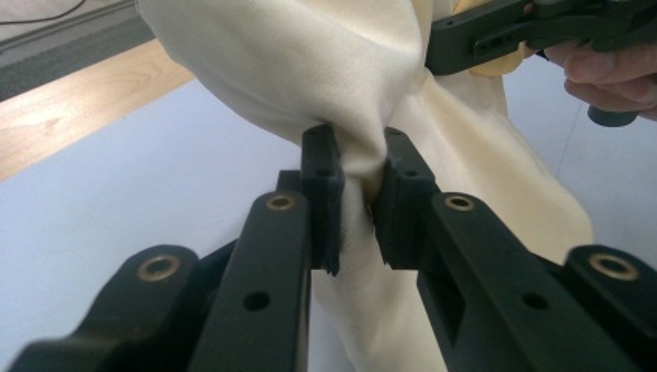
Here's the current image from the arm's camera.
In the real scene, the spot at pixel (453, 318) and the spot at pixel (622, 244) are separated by twenty-seven centimetres, point to point.
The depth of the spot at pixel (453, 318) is seven centimetres.
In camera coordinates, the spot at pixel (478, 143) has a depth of fifteen centimetres.
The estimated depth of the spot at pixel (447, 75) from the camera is fifteen centimetres.
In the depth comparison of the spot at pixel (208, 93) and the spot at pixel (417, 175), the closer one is the spot at pixel (417, 175).
